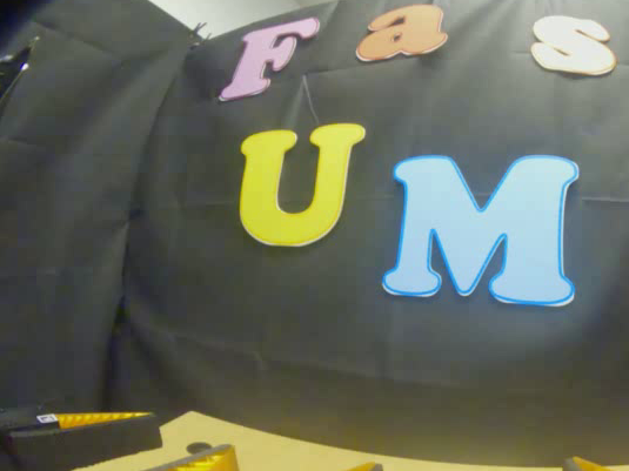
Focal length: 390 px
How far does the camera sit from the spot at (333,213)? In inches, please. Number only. 32.9
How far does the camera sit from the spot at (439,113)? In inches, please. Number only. 30.5
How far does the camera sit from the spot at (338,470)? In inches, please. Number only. 22.8
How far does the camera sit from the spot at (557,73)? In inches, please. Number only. 26.3
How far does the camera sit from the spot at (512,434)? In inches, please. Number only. 22.0
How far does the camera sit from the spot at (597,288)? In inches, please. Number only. 20.6
